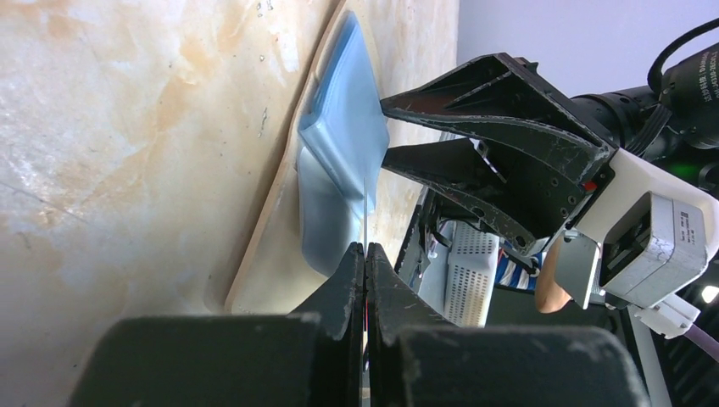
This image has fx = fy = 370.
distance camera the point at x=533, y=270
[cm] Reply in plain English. The point at x=533, y=270 appears at a camera distance of 160.9 centimetres.
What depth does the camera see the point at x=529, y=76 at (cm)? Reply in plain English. The estimated depth of the point at x=529, y=76 from the camera is 21.6 centimetres.
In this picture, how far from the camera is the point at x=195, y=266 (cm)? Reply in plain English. Measured from the camera, the point at x=195, y=266 is 10.8 centimetres away.
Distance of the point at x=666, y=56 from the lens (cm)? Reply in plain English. In camera coordinates, the point at x=666, y=56 has a depth of 23.1 centimetres.
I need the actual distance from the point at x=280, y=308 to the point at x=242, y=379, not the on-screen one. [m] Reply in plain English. The segment joining the point at x=280, y=308 and the point at x=242, y=379 has a length of 0.134 metres.
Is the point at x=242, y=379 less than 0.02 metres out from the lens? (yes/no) No.
